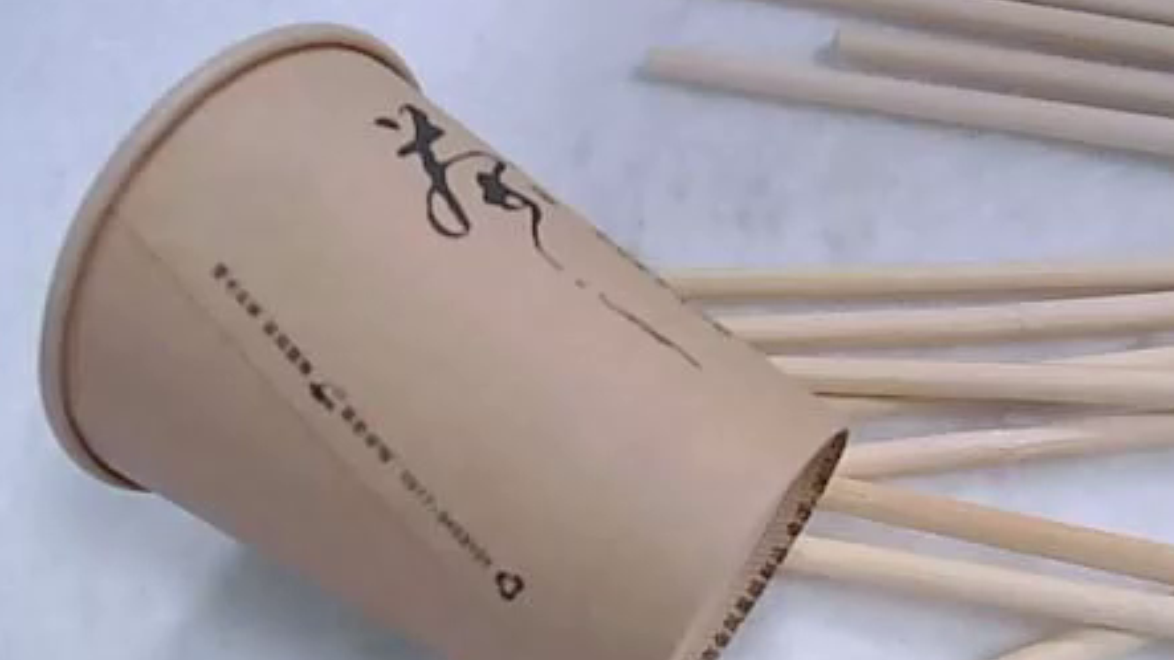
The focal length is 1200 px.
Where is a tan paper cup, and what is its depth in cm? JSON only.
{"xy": [329, 330], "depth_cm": 12.3}
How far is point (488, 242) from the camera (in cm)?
12.5
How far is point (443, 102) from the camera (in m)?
0.212
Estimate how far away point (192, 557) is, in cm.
19.2
